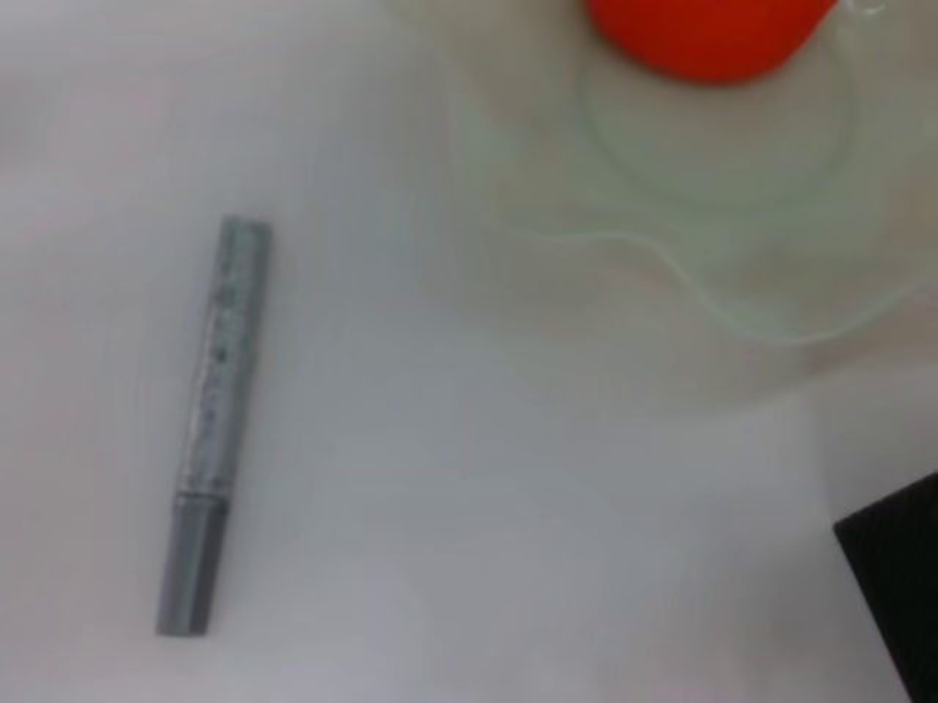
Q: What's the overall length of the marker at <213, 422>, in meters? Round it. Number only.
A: 0.11
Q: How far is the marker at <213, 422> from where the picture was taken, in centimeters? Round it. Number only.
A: 22
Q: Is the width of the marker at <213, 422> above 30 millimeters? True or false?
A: False
